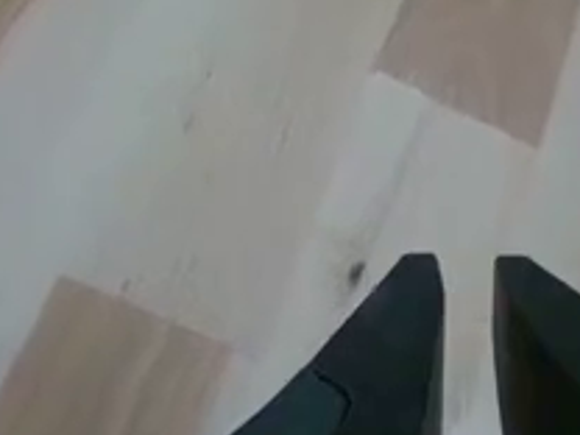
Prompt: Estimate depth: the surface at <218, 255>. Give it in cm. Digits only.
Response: 19.5

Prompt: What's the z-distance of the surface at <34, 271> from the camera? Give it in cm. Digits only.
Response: 18.5

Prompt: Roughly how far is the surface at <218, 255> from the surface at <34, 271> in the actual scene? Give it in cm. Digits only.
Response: 3.6

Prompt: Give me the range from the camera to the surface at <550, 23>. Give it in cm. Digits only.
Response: 23.3

